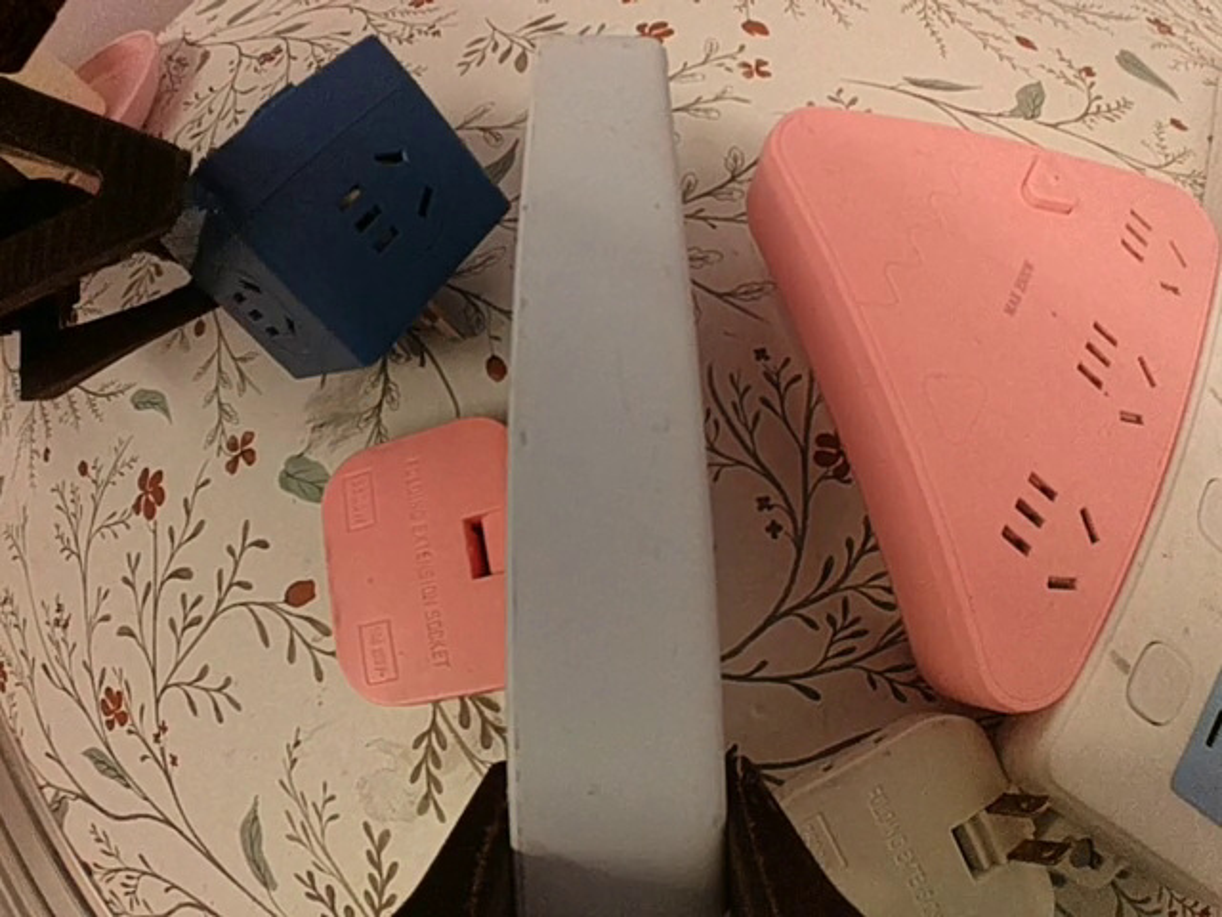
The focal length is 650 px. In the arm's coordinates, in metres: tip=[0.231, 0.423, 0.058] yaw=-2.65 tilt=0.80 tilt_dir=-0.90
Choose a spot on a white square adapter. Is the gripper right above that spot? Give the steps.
White square adapter: pixel (913, 822)
Where the gripper would land: (623, 788)
Error right in the picture ≈ 0.053 m
Error up in the picture ≈ -0.017 m
Picture right, in the arm's axes = (cos(yaw), sin(yaw)) = (cos(-2.65), sin(-2.65)) = (-0.882, -0.472)
Picture up, in the arm's axes = (-sin(yaw), cos(yaw)) = (0.472, -0.882)
Move = error right * picture right + error up * picture up = 0.053 * (-0.882, -0.472) + (-0.017) * (0.472, -0.882) = (-0.055, -0.010) m
Target = tip + move = (0.231, 0.423) + (-0.055, -0.010) = (0.176, 0.413) m
Distance to move = sqrt((-0.055)^2 + (-0.010)^2) = 0.056 m
Lined up (within 0.02 m)? 0.056 >= 0.02, so no
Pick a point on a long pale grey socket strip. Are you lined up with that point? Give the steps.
Long pale grey socket strip: pixel (617, 778)
Where the gripper would land: (623, 788)
Error right in the picture ≈ 0.004 m
Error up in the picture ≈ 0.006 m
Picture right, in the arm's axes = (cos(yaw), sin(yaw)) = (cos(-2.65), sin(-2.65)) = (-0.882, -0.472)
Picture up, in the arm's axes = (-sin(yaw), cos(yaw)) = (0.472, -0.882)
Move = error right * picture right + error up * picture up = 0.004 * (-0.882, -0.472) + 0.006 * (0.472, -0.882) = (-0.001, -0.007) m
Target = tip + move = (0.231, 0.423) + (-0.001, -0.007) = (0.230, 0.416) m
Distance to move = sqrt((-0.001)^2 + (-0.007)^2) = 0.007 m
Lined up (within 0.02 m)? 0.007 < 0.02, so yes
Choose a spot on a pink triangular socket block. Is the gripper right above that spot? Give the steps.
Pink triangular socket block: pixel (944, 258)
Where the gripper would land: (623, 788)
Error right in the picture ≈ 0.068 m
Error up in the picture ≈ 0.094 m
Picture right, in the arm's axes = (cos(yaw), sin(yaw)) = (cos(-2.65), sin(-2.65)) = (-0.882, -0.472)
Picture up, in the arm's axes = (-sin(yaw), cos(yaw)) = (0.472, -0.882)
Move = error right * picture right + error up * picture up = 0.068 * (-0.882, -0.472) + 0.094 * (0.472, -0.882) = (-0.016, -0.115) m
Target = tip + move = (0.231, 0.423) + (-0.016, -0.115) = (0.215, 0.308) m
Distance to move = sqrt((-0.016)^2 + (-0.115)^2) = 0.116 m
Lined up (within 0.02 m)? 0.116 >= 0.02, so no
